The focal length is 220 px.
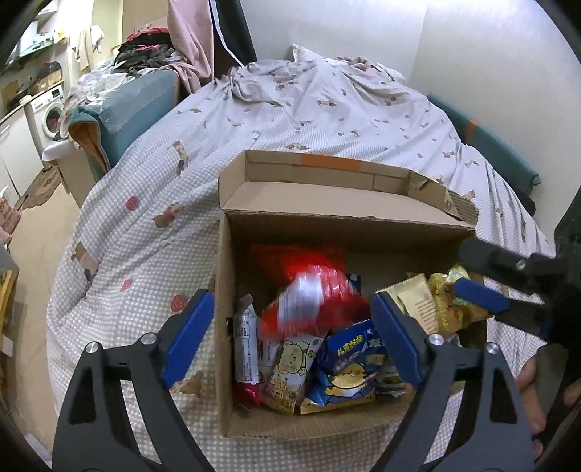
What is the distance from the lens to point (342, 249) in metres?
0.24

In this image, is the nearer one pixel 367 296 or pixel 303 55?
pixel 367 296

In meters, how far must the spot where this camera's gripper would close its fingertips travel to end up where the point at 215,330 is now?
0.06

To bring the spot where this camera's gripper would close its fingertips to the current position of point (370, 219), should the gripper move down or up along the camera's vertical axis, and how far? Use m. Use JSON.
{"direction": "up", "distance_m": 0.047}

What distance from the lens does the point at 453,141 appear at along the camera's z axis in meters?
0.70

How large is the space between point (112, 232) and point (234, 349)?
263 mm

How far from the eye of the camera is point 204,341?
8.51 inches

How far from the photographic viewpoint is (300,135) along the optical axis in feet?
1.86

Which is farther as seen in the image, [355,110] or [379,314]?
[355,110]

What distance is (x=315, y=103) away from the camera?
771 mm

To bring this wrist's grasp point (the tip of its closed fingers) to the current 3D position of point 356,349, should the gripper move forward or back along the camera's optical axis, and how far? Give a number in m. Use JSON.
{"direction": "forward", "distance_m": 0.027}

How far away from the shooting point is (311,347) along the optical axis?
17.2 cm

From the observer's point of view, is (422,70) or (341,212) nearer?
(341,212)

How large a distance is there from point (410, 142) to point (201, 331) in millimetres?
768

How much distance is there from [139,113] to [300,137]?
0.41 metres

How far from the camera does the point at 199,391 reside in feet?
0.56

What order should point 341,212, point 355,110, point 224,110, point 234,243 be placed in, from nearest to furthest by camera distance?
1. point 341,212
2. point 234,243
3. point 224,110
4. point 355,110

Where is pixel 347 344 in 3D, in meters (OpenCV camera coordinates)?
(0.042, 0.085, 0.150)

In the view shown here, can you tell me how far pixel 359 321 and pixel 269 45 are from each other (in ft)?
4.92

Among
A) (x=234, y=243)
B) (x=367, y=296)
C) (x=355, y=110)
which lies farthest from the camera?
(x=355, y=110)

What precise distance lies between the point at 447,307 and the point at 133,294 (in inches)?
14.46

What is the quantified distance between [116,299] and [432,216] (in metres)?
0.41

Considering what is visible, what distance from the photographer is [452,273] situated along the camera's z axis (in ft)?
0.60

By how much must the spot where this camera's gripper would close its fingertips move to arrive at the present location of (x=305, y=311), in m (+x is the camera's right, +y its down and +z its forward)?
(0.011, 0.025, 0.031)

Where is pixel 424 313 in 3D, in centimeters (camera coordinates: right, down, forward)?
(12.0, 7.3, 16.7)

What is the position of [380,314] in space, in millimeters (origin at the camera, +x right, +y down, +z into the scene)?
(43, 40, 99)

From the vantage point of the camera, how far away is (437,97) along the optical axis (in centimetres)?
100.8
